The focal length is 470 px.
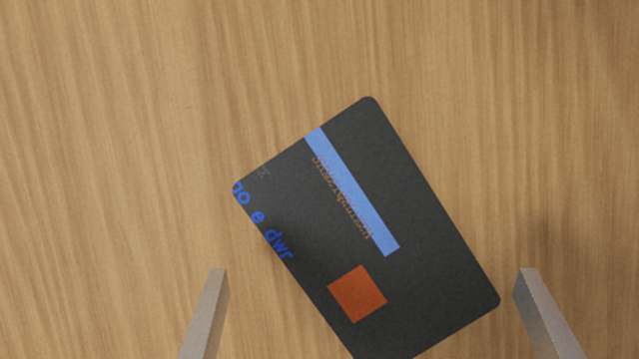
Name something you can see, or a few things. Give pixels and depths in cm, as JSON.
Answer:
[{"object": "card", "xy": [367, 236], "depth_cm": 15.5}]

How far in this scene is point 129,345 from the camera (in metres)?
0.160

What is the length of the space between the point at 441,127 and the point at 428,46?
25 millimetres

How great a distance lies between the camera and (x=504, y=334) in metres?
0.165

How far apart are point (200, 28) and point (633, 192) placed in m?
0.149

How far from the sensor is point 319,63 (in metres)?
0.143

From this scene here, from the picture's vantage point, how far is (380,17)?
0.462ft

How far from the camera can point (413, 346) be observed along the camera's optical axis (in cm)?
16.4

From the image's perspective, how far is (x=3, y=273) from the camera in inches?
6.02

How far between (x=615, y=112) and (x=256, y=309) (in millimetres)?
133

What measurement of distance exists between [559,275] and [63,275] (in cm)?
16.6

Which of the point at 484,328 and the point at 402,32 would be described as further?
the point at 484,328

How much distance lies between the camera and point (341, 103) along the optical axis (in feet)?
0.478

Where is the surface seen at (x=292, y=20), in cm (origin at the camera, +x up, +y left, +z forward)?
(4.7, 0.8, 14.0)

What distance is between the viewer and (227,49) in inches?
5.55

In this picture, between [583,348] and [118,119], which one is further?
[583,348]

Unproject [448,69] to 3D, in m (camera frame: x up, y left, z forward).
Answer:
(0.034, -0.040, 0.145)
